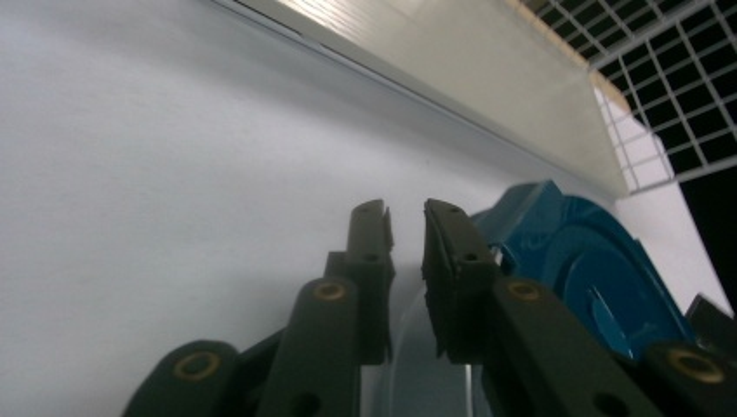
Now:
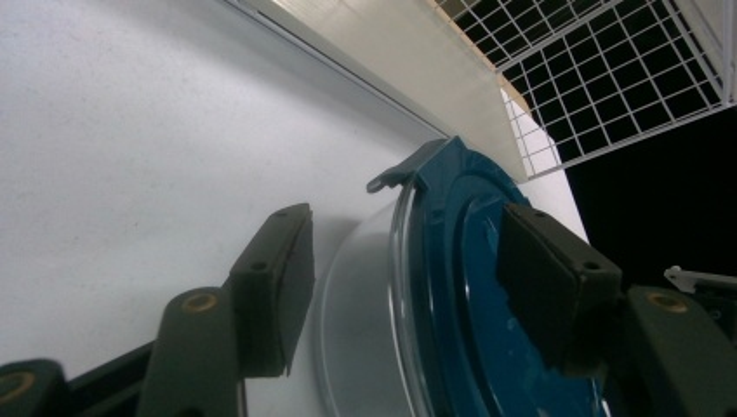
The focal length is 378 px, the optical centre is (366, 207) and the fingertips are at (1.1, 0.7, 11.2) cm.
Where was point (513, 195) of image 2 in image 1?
[627, 247]
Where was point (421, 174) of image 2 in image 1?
[509, 245]
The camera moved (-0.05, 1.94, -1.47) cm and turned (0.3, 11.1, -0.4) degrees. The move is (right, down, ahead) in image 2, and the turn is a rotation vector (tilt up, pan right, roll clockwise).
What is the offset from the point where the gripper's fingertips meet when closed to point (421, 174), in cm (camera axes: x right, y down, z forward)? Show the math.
Match in image 1: (509, 245)
Lens distortion: small
Without the rotation = (509, 245) rotated by (-0.3, -11.1, 0.4) degrees = (430, 246)
Parallax in y = 246 - 174 = 72 px
Pixels from centre = 246 - 207 = 39 px
Depth = (focal length × move down - pixels from centre × move ahead) / parallax = (378 × 1.94 - 39 × (-1.47)) / 72 = (733.32 - (-57.33)) / 72 = 790.65 / 72 = 11.0 cm
Right of the camera = (x - centre x) × depth / focal length = (421 - 366) × 11.0 / 378 = 1.6 cm
Down from the camera = (y - centre y) × depth / focal length = (174 - 207) × 11.0 / 378 = -1.0 cm
From the fingertips = (right, down, depth) - fingertips = (1.6, -1.0, 11.0) - (1.1, 0.7, 11.2) = (0.5, -1.7, -0.2) cm
Between the fingers? maybe
